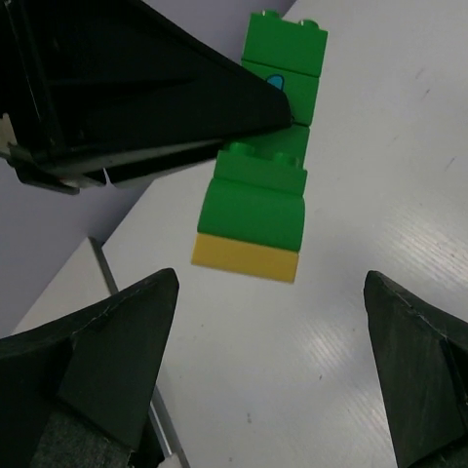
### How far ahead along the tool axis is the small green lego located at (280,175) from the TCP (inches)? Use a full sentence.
Moving straight along its axis, the tool tip reaches the level of the small green lego located at (280,175) after 0.6 inches.

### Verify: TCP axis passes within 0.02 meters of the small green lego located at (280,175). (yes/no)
no

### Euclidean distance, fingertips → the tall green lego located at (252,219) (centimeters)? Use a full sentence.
Measured from the fingertips, the tall green lego located at (252,219) is 3.7 centimeters away.

